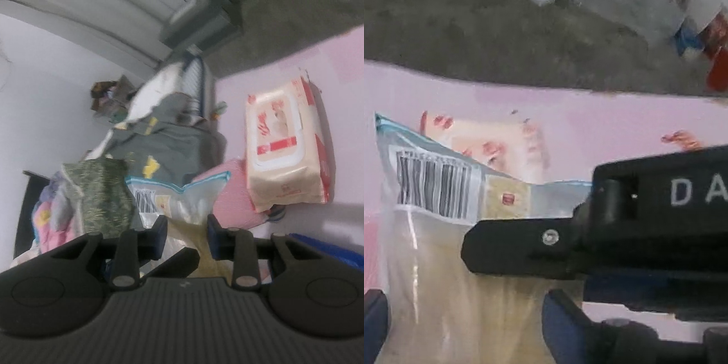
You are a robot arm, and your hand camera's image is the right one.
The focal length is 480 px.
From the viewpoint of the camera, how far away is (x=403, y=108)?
0.46 meters

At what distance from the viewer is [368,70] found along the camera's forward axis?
1.592ft

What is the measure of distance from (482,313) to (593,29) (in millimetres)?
1559

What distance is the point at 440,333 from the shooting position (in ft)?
0.50

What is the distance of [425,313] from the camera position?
0.15 meters

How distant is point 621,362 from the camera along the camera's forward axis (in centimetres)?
8.6

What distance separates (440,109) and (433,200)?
0.34m

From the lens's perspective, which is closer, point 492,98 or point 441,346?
point 441,346

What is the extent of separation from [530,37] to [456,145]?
3.870 feet

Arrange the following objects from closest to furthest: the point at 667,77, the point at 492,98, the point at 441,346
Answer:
the point at 441,346, the point at 492,98, the point at 667,77

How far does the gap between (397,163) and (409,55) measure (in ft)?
4.11

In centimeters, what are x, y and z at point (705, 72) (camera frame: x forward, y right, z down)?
(157.6, 56.1, -37.5)

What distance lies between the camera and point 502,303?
6.26 inches

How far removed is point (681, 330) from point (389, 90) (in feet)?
1.20

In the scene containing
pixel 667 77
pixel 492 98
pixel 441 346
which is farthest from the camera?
pixel 667 77

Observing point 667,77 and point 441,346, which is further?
point 667,77

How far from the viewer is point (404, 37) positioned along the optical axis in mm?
1365

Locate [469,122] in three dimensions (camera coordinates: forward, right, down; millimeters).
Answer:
(412, -66, -51)

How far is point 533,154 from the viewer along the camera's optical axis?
41.0cm

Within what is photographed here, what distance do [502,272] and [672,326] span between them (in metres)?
0.28

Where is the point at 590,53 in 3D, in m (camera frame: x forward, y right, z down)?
(1.496, 0.148, -0.407)

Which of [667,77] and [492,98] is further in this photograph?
[667,77]

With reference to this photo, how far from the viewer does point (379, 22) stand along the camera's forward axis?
55.13 inches
